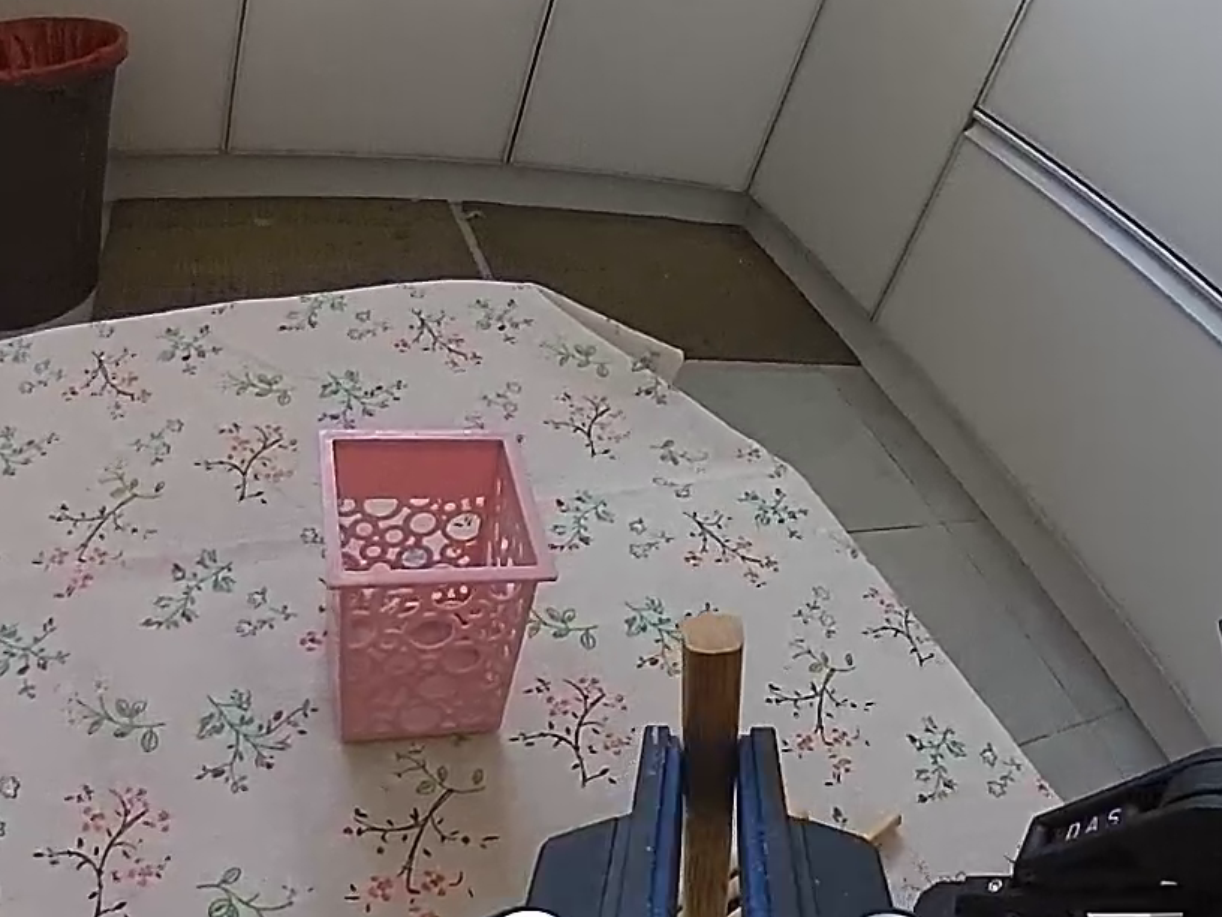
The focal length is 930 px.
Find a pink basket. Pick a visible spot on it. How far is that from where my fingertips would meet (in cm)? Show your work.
Where the fingertips would meet: pixel (715, 774), depth: about 13.1 cm
Pink basket: pixel (420, 576), depth: about 28.3 cm
Forward = object depth - fingertip depth = 28.3 - 13.1 = 15.2 cm
Right of the fingertips: about -9.4 cm
Down from the fingertips: about -2.1 cm
Straight-line distance = sqrt(forward^2 + right^2 + down^2) = sqrt(15.2^2 + (-9.4)^2 + (-2.1)^2) = 18.0 cm
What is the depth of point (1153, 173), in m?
0.800
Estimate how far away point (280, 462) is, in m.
0.429
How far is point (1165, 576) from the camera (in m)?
0.841
